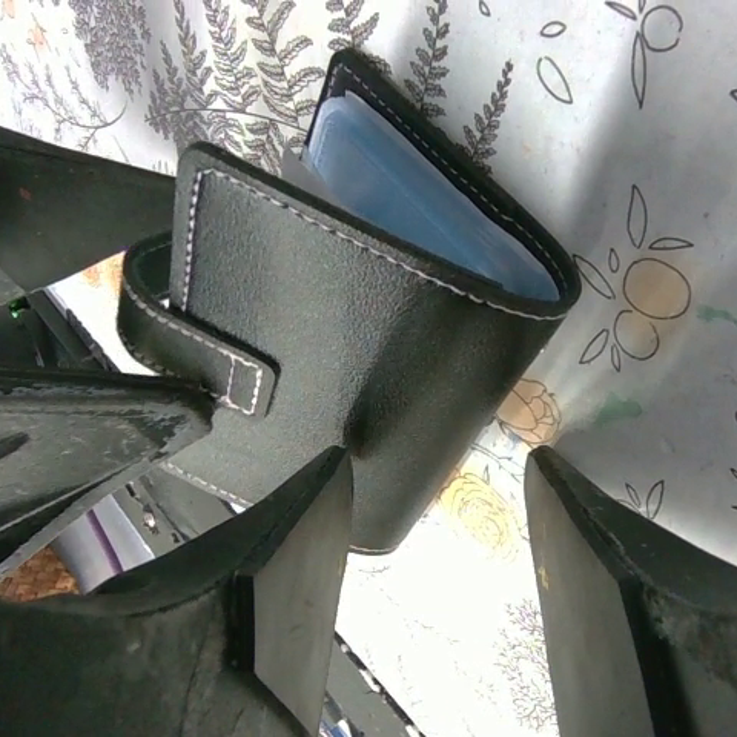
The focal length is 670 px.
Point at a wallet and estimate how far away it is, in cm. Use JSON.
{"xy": [352, 292], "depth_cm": 12.0}
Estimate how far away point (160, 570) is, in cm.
7.9
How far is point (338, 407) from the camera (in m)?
0.139
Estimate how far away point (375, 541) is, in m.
0.164
